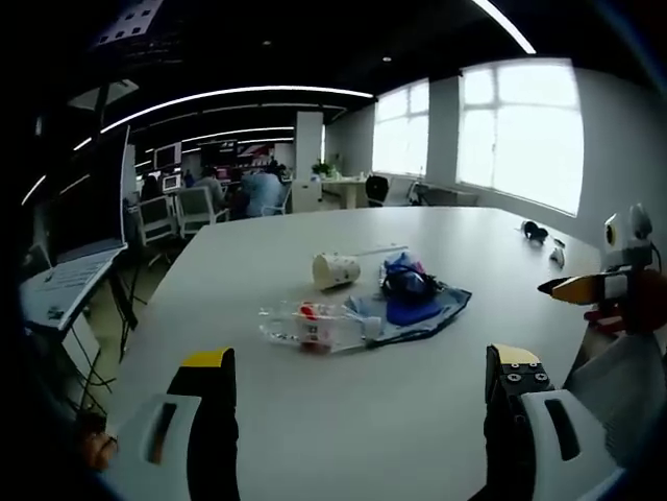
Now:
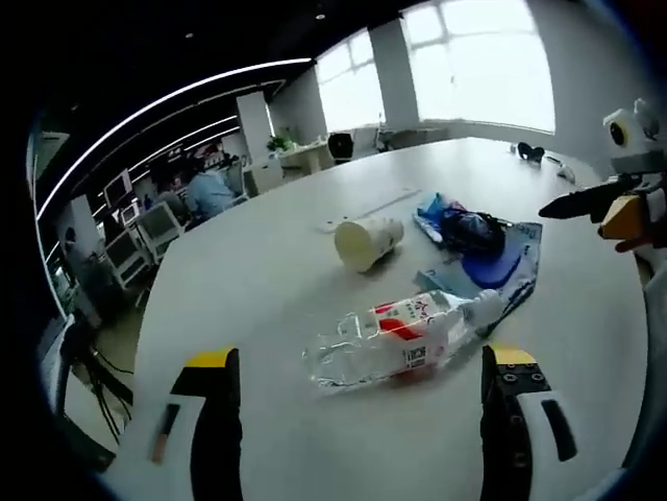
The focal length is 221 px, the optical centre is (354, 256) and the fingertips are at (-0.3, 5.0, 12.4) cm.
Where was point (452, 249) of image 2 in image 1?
[385, 293]
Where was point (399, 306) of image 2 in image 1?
[316, 305]
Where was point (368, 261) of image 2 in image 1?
[326, 284]
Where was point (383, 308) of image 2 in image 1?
[307, 303]
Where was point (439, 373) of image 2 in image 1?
[329, 353]
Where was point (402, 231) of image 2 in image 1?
[359, 272]
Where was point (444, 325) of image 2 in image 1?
[334, 323]
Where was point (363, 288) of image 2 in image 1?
[316, 299]
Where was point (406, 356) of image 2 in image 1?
[308, 329]
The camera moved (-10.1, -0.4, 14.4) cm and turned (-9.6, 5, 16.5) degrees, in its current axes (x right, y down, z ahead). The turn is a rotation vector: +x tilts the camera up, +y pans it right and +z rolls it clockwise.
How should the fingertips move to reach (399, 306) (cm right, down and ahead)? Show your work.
Match in image 1: (316, 305)
Lens distortion: small
Corrected for the turn = (316, 305) rotated by (9.6, -5, -16.5) degrees = (308, 280)
Shift in x = 308 - 399 = -91 px
Pixels from centre = 308 - 354 = -46 px
Depth = (focal length * move right - pixels from centre * move ahead) / shift = (221 * (-10.1) - (-46) * 14.4) / (-91) = (-2232.1 - (-662.4)) / (-91) = -1569.7 / (-91) = 17.2 cm
Right of the camera = (x - centre x) * depth / focal length = (399 - 354) * 17.2 / 221 = 3.5 cm
Down from the camera = (y - centre y) * depth / focal length = (306 - 256) * 17.2 / 221 = 3.9 cm
From the fingertips = (right, down, depth) - fingertips = (3.5, 3.9, 17.2) - (-0.3, 5.0, 12.4) = (3.8, -1.1, 4.8) cm
Between the fingers? no
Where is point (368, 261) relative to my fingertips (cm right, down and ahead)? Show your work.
Match in image 1: (326, 284)
Lens distortion: small
Corrected for the turn = (326, 284) rotated by (9.6, -5, -16.5) degrees = (311, 257)
Shift in x = 311 - 368 = -57 px
Pixels from centre = 311 - 354 = -43 px
Depth = (focal length * move right - pixels from centre * move ahead) / shift = (221 * (-10.1) - (-43) * 14.4) / (-57) = (-2232.1 - (-619.2)) / (-57) = -1612.9 / (-57) = 28.3 cm
Right of the camera = (x - centre x) * depth / focal length = (368 - 354) * 28.3 / 221 = 1.8 cm
Down from the camera = (y - centre y) * depth / focal length = (261 - 256) * 28.3 / 221 = 0.6 cm
From the fingertips = (right, down, depth) - fingertips = (1.8, 0.6, 28.3) - (-0.3, 5.0, 12.4) = (2.1, -4.4, 15.9) cm
Between the fingers? no
